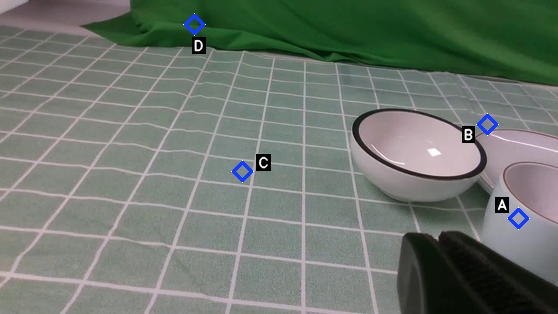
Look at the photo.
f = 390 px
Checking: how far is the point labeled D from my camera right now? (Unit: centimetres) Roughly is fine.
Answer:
60
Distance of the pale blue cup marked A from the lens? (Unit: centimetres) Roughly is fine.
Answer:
24
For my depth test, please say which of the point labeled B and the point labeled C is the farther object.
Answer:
point labeled B
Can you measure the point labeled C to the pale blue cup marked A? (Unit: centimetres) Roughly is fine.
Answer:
22
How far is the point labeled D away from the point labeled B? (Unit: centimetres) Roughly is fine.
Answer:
43
